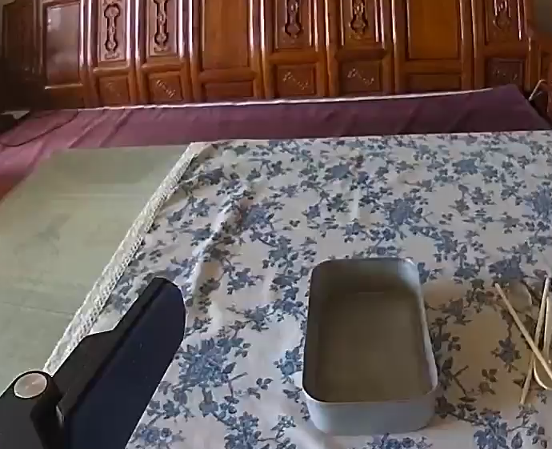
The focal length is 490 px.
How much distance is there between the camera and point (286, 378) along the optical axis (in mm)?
514

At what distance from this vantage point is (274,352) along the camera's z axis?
1.796 feet

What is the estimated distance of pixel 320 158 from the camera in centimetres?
94.2

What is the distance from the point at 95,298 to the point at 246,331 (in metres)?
0.232

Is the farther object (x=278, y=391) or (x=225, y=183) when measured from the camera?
(x=225, y=183)

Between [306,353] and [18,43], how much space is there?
1963 mm

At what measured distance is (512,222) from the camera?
2.241ft

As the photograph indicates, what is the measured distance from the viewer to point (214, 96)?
1705mm

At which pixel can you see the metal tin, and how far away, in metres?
(369, 349), 0.528 metres

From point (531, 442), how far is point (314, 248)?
404 mm

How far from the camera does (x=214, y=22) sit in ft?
5.315

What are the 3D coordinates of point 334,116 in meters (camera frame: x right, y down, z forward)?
(0.173, -0.320, 1.431)

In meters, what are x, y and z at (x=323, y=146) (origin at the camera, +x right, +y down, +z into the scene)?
(0.097, -0.158, 0.993)

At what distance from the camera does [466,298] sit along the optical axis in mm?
569

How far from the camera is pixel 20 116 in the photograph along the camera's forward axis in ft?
5.825

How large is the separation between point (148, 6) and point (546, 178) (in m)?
1.493

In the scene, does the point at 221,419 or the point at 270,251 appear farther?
the point at 270,251

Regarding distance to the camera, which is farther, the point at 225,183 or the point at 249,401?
the point at 225,183

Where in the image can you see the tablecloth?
[465,205]
